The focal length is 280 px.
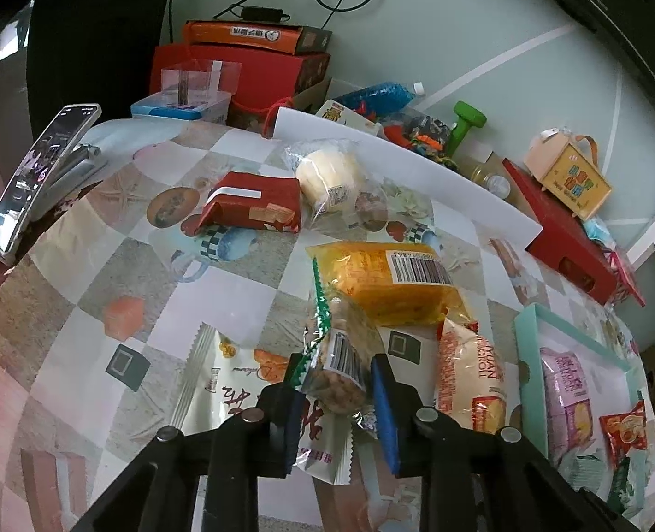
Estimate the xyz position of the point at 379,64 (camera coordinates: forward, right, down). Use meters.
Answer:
(0.482, 0.103, -0.428)

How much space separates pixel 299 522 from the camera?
0.093 m

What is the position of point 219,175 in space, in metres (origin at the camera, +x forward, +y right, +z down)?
(0.236, -0.098, -0.083)

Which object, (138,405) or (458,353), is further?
(458,353)

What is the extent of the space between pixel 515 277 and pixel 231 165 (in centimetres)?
32.4

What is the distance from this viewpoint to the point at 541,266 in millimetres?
313

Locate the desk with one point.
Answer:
(84, 295)

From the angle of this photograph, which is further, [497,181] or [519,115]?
[519,115]

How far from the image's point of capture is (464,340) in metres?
0.152

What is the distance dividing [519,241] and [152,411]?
459mm

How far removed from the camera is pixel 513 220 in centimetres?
33.5

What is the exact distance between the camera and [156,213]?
0.191m

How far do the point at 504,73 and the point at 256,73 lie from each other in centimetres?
49.5

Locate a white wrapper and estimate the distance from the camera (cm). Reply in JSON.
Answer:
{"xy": [226, 387], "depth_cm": 12.3}

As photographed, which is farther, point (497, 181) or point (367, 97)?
point (367, 97)

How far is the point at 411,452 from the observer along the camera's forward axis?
6.3 cm

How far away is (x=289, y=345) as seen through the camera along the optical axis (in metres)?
0.156

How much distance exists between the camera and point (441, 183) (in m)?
0.328

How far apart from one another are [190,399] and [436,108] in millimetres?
652
